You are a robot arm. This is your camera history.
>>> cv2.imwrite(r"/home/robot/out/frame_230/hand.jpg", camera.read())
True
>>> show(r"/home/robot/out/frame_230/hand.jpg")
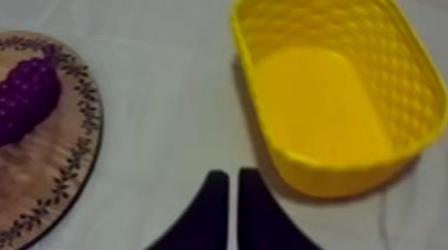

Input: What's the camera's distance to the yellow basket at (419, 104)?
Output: That's 39.8 cm.
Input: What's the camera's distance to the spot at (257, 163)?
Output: The camera is 43.3 cm from the spot at (257, 163).
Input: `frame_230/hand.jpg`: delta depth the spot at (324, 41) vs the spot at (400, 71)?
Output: Looks like 7.5 cm.
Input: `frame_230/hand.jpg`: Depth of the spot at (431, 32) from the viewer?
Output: Around 54.0 cm.
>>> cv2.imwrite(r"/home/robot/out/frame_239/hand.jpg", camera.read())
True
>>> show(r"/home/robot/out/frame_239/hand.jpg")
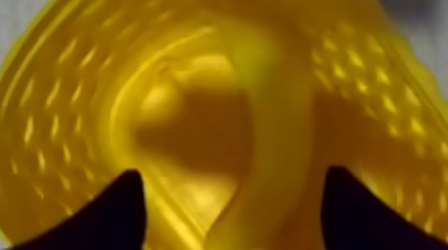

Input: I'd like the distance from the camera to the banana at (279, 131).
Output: About 25.1 cm from the camera.
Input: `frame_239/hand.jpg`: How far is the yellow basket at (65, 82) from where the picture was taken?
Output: The camera is 20.8 cm from the yellow basket at (65, 82).
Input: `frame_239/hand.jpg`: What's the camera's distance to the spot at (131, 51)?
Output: Maybe 24.0 cm.
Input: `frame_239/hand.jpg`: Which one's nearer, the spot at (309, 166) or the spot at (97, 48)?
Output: Looks like the spot at (97, 48).
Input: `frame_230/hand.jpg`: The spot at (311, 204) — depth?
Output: Somewhere near 40.8 cm.
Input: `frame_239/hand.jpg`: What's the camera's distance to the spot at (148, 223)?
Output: About 26.2 cm.
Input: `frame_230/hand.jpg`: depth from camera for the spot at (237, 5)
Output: Around 40.0 cm.
